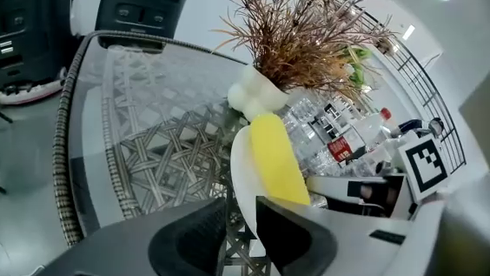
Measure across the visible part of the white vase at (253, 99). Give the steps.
Real size ≈ 6.9 cm
Opposite edges: (242, 113), (269, 80)
Size in pixels = √((269 - 242)² + (113 - 80)²) = 43 px
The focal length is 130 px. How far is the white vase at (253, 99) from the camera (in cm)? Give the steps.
Depth = focal length · real size / size in pixels = 130 · 6.9 / 43 = 20.9 cm
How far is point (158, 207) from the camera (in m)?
0.095
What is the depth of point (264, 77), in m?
0.184
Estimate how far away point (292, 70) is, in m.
0.160
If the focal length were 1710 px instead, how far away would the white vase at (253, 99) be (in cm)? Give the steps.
Depth = focal length · real size / size in pixels = 1710 · 6.9 / 43 = 274.4 cm
